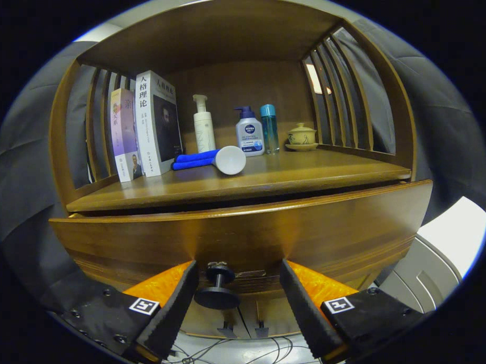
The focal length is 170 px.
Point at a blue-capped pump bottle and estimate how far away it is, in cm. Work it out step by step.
Pixel: (249, 134)
Opposite edges: (236, 133), (262, 129)
Apparent size = √((262 - 236)² + (133 - 129)²) = 26 px
Actual size ≈ 5.9 cm
Distance = focal length × actual size / apparent size = 170 × 5.9 / 26 = 38.6 cm
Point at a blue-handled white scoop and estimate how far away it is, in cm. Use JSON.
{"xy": [216, 159], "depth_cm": 19.9}
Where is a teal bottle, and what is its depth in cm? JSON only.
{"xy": [269, 128], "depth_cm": 37.5}
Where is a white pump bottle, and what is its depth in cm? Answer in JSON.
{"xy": [203, 126], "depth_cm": 35.9}
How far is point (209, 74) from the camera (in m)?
0.398
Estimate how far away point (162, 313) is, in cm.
5.9
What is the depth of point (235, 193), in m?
0.157
